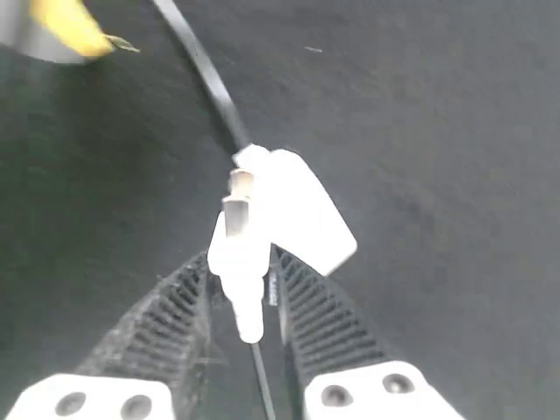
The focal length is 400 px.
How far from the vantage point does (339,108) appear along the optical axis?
187 mm

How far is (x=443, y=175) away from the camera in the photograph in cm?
20.5

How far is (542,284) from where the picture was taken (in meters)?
0.226

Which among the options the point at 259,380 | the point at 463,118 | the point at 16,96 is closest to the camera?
the point at 16,96

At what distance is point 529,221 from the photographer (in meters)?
0.222

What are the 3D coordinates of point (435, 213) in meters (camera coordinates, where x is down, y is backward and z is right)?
(0.005, -0.204, 0.082)

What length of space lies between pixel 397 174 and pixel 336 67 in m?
0.060

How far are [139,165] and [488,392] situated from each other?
21.4cm

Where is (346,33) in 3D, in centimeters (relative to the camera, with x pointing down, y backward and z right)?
(-8.1, -18.8, 3.4)

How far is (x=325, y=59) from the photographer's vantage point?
7.30 inches

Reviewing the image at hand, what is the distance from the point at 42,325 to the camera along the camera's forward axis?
0.504 feet

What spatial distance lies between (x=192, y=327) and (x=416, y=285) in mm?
142

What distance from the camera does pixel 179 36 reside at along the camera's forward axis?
166 mm

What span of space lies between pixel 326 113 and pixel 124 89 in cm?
8.8

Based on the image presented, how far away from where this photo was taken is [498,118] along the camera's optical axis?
0.215 m

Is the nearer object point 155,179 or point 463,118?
point 155,179

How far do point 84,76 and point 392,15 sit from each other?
144 mm

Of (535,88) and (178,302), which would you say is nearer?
(178,302)

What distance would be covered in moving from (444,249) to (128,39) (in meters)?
0.178

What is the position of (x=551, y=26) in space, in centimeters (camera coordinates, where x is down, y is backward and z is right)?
(-10.2, -22.6, 15.8)

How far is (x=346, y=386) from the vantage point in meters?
0.075

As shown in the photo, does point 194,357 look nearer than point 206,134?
Yes

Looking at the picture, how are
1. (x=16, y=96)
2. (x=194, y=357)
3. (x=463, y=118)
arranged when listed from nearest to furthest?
(x=194, y=357), (x=16, y=96), (x=463, y=118)
